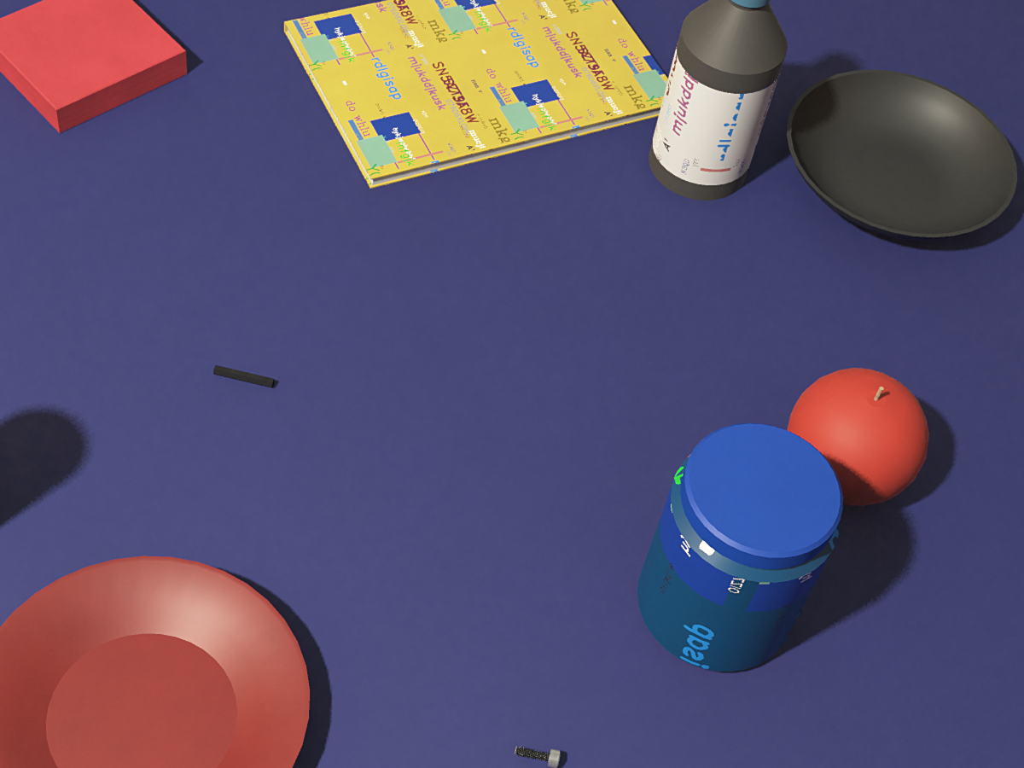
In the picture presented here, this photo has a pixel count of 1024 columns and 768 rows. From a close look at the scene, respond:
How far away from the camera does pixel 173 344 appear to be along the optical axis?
0.977 meters

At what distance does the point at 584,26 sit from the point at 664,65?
0.215 ft

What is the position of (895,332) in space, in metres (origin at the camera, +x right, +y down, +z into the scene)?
(0.250, -0.034, 1.051)

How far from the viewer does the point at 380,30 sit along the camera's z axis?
1155 millimetres

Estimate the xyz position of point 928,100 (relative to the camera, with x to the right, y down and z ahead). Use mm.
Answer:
(298, -203, 1158)

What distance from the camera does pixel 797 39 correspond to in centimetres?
121.8

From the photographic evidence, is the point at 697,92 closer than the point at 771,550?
No

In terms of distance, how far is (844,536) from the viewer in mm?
950

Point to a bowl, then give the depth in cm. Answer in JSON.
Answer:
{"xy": [901, 154], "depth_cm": 114.8}

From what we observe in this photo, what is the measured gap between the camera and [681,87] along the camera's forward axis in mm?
1044

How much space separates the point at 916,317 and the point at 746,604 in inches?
12.68

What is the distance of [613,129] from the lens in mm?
1135

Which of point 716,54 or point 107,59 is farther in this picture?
point 107,59

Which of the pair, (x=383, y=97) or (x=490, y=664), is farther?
(x=383, y=97)

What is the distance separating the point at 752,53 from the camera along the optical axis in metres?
1.010

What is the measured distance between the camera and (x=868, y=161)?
1.140 meters

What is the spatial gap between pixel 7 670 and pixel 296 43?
1.671 ft

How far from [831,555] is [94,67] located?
576 millimetres
